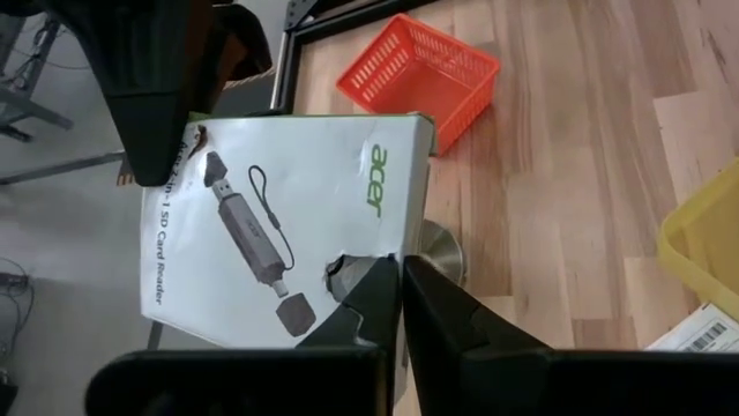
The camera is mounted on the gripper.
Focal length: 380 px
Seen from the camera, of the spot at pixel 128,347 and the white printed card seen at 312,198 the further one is the spot at pixel 128,347.
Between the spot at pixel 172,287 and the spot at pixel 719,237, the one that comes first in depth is the spot at pixel 172,287.
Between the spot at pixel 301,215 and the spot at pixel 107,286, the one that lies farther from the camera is the spot at pixel 107,286.
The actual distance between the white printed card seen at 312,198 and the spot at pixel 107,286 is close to 235.1 centimeters.
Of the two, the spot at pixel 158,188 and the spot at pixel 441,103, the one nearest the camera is the spot at pixel 158,188.
